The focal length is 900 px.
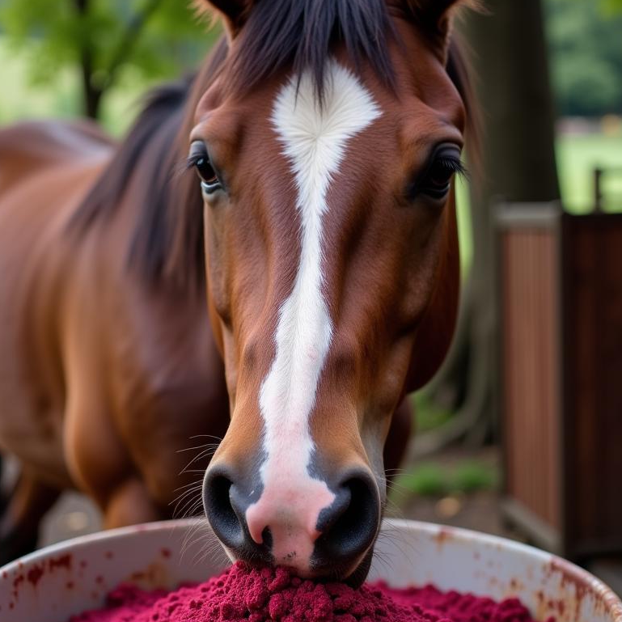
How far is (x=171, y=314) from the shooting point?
7.64 ft

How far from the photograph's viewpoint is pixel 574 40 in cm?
4445

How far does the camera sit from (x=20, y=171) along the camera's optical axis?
405 centimetres

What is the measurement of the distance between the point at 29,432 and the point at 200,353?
1109 mm

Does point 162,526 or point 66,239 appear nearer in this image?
point 162,526

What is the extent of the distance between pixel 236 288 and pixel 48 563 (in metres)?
0.56

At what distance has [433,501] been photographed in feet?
20.0

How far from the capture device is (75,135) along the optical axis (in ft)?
14.7

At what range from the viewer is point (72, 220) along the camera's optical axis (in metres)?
2.85

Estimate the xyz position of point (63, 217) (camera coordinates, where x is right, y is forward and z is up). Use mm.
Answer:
(-850, 3088, 322)

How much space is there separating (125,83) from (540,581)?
39.7 ft

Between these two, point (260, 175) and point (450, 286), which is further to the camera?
point (450, 286)

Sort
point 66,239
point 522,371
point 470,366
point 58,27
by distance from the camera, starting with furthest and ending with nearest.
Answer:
1. point 58,27
2. point 470,366
3. point 522,371
4. point 66,239

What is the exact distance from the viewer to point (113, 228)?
265 cm

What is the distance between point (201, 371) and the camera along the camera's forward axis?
224cm

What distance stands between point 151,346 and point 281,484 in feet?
4.24

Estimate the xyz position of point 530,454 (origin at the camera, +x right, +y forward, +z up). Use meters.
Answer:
(1.21, 5.00, -0.79)

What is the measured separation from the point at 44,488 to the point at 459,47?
2.80m

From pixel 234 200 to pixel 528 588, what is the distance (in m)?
0.82

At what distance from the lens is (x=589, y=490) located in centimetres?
456

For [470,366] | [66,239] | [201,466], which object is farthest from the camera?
[470,366]

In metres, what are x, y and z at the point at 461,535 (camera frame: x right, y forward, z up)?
(0.27, 1.60, -0.40)

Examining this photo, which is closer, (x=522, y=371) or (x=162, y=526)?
(x=162, y=526)
